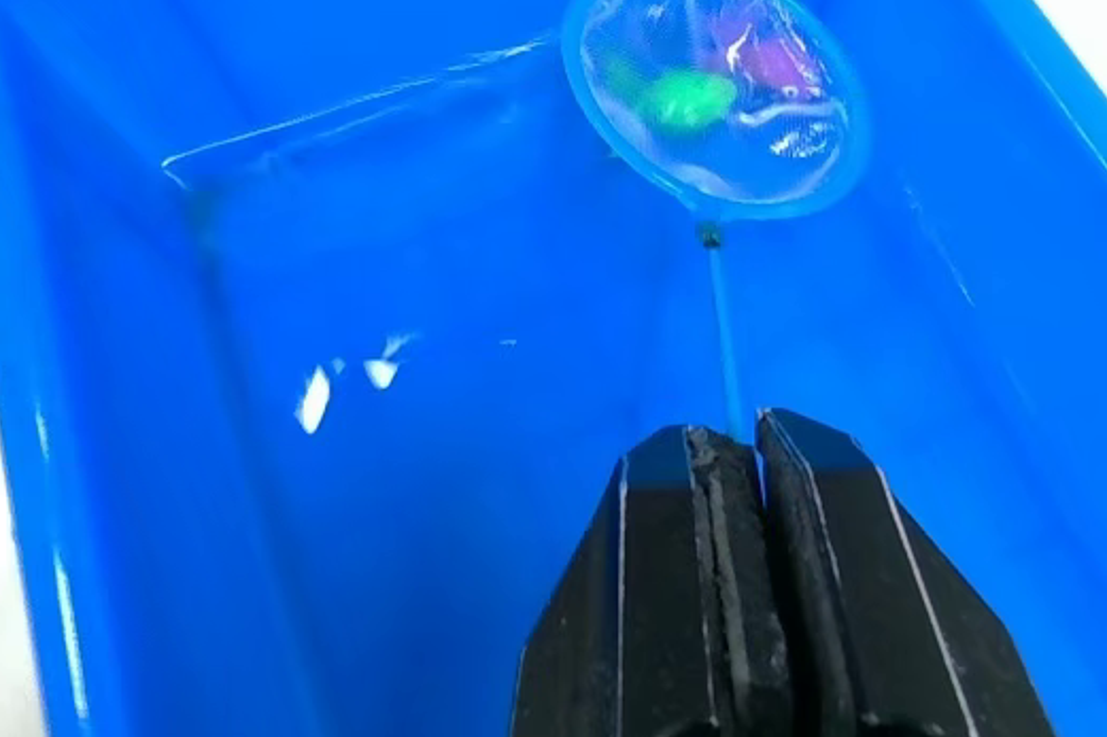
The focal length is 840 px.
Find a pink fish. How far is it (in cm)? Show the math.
Location: (778, 60)
Opposite edges: (708, 28), (815, 64)
Apparent span = √((815 − 708)² + (64 − 28)²) = 113 px
True span ≈ 2.4 cm
Depth = focal length × true span ÷ apparent span = 840 × 2.4 ÷ 113 = 17.8 cm
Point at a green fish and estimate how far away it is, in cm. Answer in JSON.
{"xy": [683, 100], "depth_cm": 17.2}
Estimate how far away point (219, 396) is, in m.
0.18
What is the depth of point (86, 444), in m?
0.12
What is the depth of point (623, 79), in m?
0.17
